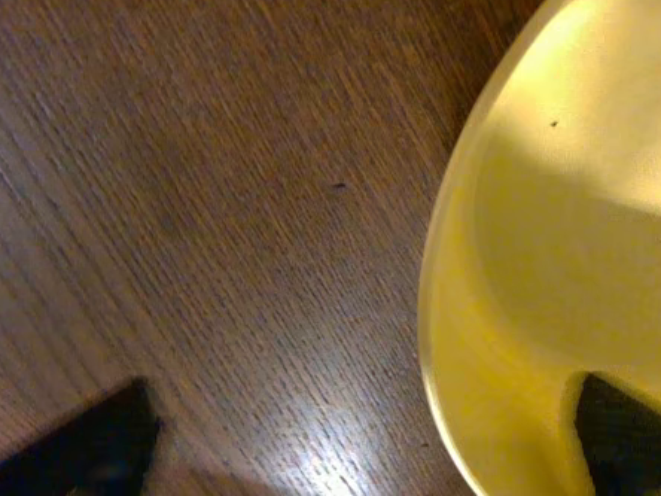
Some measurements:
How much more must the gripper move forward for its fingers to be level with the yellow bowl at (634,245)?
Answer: Still 23 mm.
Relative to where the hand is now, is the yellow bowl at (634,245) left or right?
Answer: Right, as far as I can tell.
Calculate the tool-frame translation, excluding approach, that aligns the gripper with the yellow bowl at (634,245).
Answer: Move 59 mm to the right and 23 mm up.
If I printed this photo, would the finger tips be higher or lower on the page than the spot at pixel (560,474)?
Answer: In the photo, the finger tips appear higher than the spot at pixel (560,474).
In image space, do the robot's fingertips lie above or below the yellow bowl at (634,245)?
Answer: In the picture, the robot's fingertips are below the yellow bowl at (634,245).
